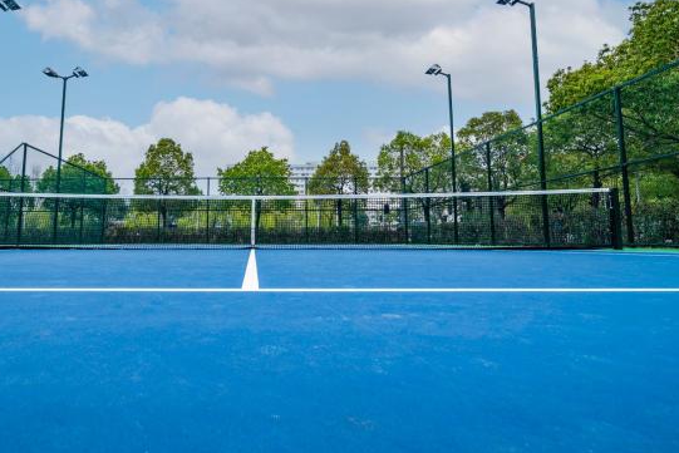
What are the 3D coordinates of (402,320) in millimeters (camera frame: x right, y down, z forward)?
(293, 479, 2709)

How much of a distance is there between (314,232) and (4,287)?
42.0ft

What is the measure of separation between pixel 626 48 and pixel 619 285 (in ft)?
90.0

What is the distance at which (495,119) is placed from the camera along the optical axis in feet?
150

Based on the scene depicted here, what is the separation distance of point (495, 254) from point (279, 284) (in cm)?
701

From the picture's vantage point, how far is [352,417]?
1342mm

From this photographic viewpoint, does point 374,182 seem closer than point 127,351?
No

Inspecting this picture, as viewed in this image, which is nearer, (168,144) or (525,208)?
(525,208)

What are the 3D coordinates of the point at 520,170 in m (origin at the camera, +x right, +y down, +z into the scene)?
(6.23, -2.07, 19.19)

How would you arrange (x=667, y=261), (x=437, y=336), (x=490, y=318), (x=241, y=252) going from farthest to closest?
1. (x=241, y=252)
2. (x=667, y=261)
3. (x=490, y=318)
4. (x=437, y=336)

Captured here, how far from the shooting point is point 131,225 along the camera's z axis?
15.0 metres

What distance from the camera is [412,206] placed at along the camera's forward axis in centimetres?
1788

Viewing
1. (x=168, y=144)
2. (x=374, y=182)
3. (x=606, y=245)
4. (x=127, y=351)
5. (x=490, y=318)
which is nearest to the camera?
(x=127, y=351)

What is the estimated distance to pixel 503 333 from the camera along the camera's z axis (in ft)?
8.09

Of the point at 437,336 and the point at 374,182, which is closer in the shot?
the point at 437,336

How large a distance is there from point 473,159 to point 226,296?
59.1ft

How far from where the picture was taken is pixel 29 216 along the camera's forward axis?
13.3 metres

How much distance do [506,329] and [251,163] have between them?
46.8 meters

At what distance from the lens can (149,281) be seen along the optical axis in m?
4.31

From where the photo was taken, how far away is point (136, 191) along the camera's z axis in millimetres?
23231

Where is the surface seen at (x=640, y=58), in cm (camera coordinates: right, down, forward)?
(1285, -744, 2404)

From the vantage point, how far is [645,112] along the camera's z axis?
17.0m

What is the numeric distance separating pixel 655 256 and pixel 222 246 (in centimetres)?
955
